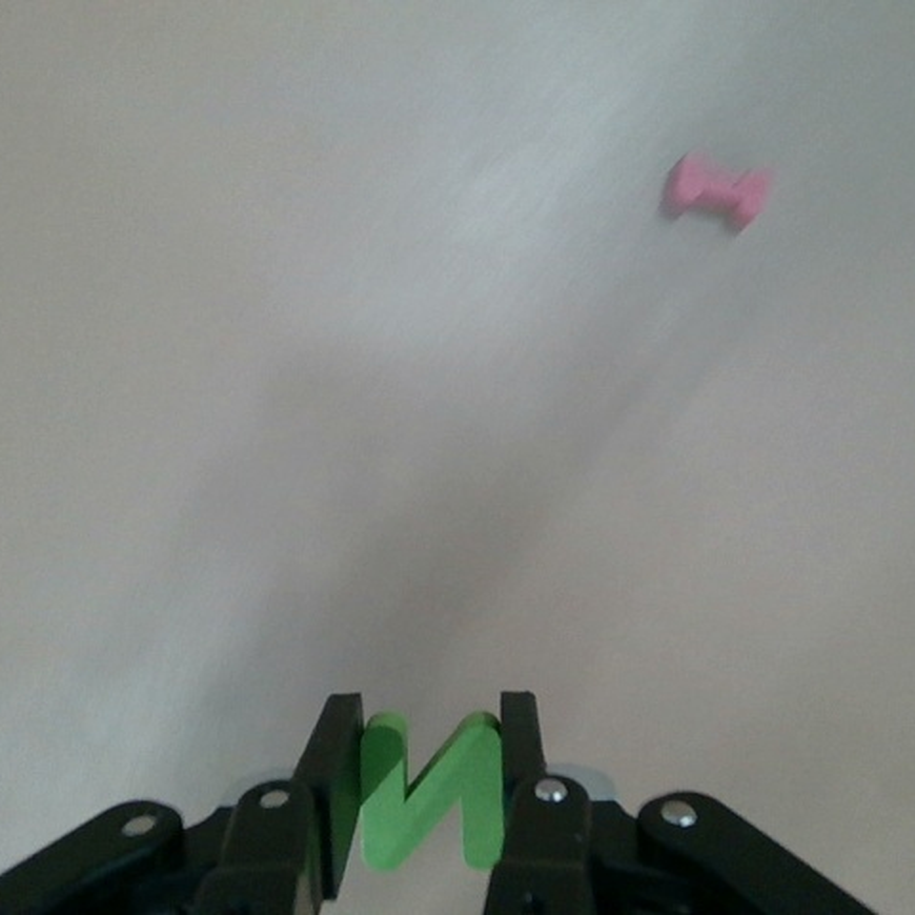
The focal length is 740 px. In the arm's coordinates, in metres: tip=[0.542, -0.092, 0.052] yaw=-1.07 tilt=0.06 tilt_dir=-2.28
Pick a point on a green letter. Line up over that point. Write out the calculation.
Green letter: at (426, 792)
Going straight down, the gripper lands at: (430, 728)
Gap right in the picture ≈ 0.000 m
Gap up in the picture ≈ -0.004 m
Picture right, in the arm's axes = (cos(yaw), sin(yaw)) = (cos(-1.07), sin(-1.07)) = (0.480, -0.877)
Picture up, in the arm's axes = (-sin(yaw), cos(yaw)) = (0.877, 0.480)
Move = gap right · picture right + gap up · picture up = 0.000 · (0.480, -0.877) + (-0.004) · (0.877, 0.480) = (-0.004, -0.002) m
New position = tip + move = (0.542, -0.092) + (-0.004, -0.002) = (0.538, -0.094) m
Distance to move = √((-0.004)² + (-0.002)²) = 0.004 m
Lined up before the move (within 0.02 m)? 0.004 < 0.02, so yes
